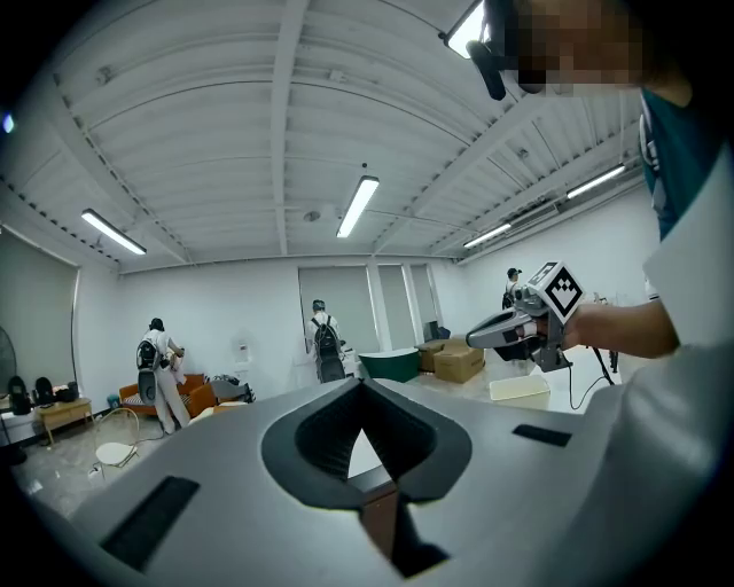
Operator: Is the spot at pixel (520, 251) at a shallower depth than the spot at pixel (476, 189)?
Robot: no
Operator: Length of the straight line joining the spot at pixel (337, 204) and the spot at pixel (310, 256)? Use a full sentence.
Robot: The distance separating the spot at pixel (337, 204) and the spot at pixel (310, 256) is roughly 1.59 meters.
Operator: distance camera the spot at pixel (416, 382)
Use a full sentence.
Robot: Measured from the camera, the spot at pixel (416, 382) is 3.03 meters away.
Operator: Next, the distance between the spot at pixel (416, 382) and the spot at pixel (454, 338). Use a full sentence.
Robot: As the crow flies, the spot at pixel (416, 382) to the spot at pixel (454, 338) is 1.15 meters.
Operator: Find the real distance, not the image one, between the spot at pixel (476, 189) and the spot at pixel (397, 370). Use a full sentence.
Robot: The direct distance between the spot at pixel (476, 189) and the spot at pixel (397, 370) works out to 3.45 meters.
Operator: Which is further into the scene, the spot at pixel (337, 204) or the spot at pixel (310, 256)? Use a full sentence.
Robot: For the spot at pixel (337, 204) versus the spot at pixel (310, 256), the deeper object is the spot at pixel (310, 256).
